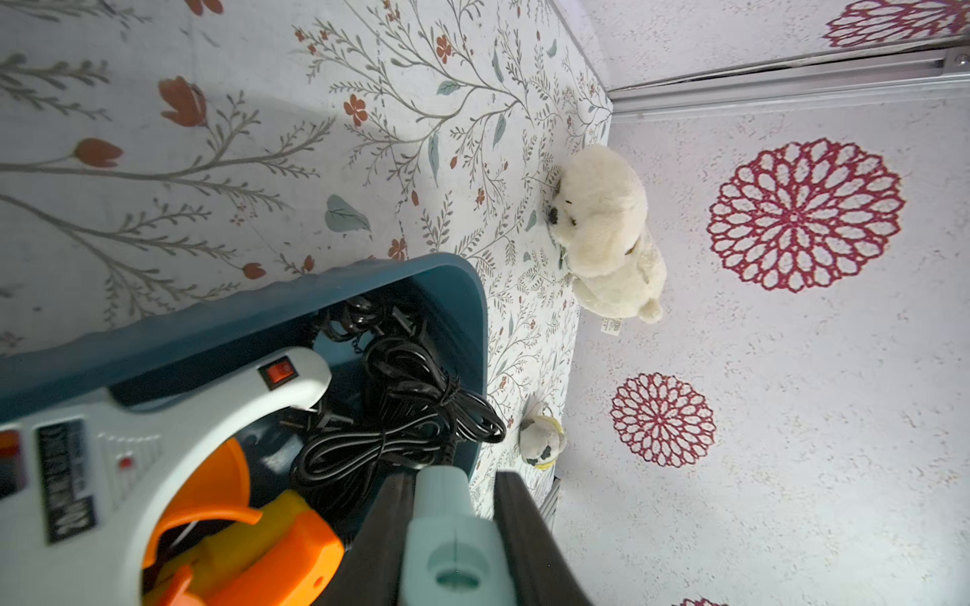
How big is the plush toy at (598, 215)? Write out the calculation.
True size ≈ 21.6 cm
Edge pixels: (581, 151), (627, 317)
Size in pixels = √((627 − 581)² + (317 − 151)²) = 172 px
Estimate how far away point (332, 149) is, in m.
0.172
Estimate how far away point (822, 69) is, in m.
0.452
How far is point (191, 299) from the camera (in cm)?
13.8
